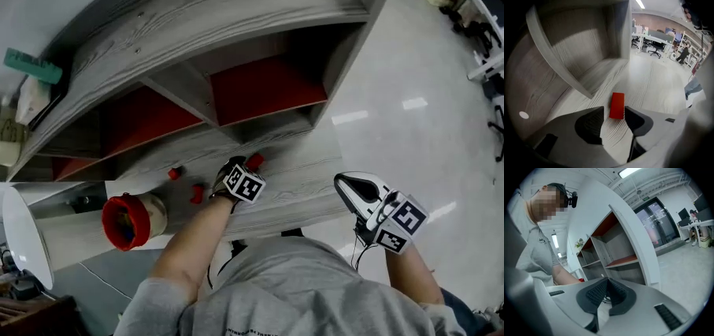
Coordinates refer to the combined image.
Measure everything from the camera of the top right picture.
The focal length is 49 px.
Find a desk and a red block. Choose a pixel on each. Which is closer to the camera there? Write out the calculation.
Desk: at (651, 82), depth ≈ 13.7 cm
Red block: at (617, 104), depth ≈ 10.1 cm
Compare the depths: 10.1 < 13.7
Closer to the camera: red block
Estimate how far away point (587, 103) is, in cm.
12.1
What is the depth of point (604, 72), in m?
0.184
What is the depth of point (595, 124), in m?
0.063
